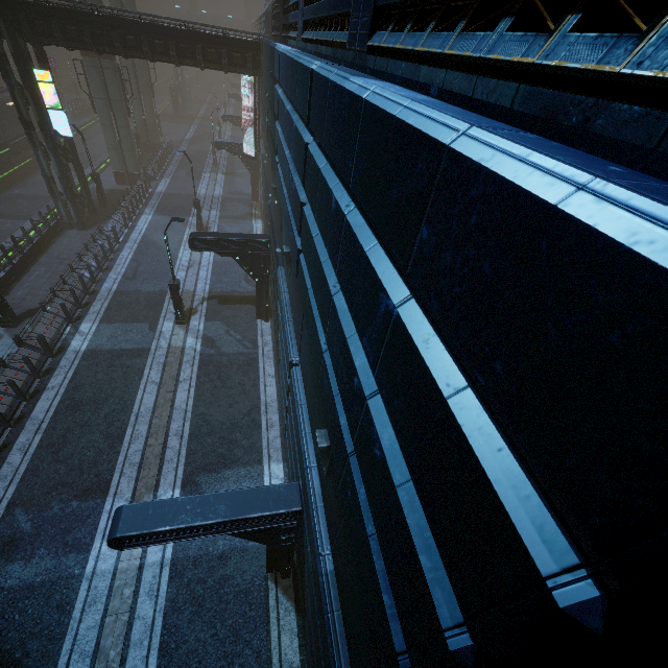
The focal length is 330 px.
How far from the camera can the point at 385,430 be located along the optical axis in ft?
8.27

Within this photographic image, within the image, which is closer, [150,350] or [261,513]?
[261,513]

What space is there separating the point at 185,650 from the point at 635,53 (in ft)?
41.6

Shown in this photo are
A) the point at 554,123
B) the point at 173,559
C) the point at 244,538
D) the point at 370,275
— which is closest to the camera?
the point at 554,123

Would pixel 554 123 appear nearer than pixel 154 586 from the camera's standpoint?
Yes

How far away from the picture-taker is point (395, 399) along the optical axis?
222 cm

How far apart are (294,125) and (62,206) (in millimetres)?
23791

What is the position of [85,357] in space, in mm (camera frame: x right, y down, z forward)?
(-11296, 1066, 15156)

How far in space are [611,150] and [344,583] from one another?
5.29 metres

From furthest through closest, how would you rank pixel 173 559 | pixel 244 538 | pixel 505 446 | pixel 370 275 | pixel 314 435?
pixel 173 559, pixel 244 538, pixel 314 435, pixel 370 275, pixel 505 446

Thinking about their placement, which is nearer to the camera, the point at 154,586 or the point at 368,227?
the point at 368,227

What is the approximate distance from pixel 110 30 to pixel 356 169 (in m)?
23.8

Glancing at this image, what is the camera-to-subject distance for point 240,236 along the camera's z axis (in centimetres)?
1545

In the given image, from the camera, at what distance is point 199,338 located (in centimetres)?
1705

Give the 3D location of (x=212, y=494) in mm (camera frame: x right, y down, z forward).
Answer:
(-2472, 3257, 6789)

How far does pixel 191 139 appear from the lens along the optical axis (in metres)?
45.6

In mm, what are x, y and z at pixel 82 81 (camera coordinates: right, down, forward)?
(-50449, -50658, 67125)

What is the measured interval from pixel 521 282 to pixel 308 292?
4507 millimetres

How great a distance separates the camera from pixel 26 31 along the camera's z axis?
16547 millimetres

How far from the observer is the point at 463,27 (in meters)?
2.21

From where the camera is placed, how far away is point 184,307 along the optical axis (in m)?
17.5

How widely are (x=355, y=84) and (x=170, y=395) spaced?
46.5ft

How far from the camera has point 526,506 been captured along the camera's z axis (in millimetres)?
1220
